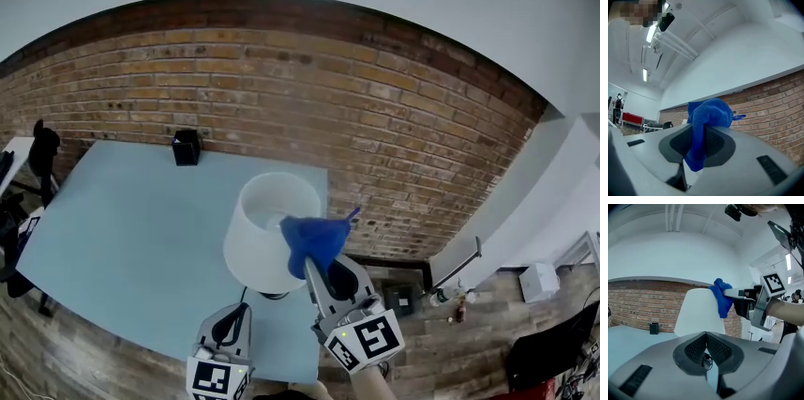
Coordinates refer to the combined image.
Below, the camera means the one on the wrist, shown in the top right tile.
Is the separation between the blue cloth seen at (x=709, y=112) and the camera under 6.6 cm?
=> no
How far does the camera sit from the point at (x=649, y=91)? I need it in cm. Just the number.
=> 298
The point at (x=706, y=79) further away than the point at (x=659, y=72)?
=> no
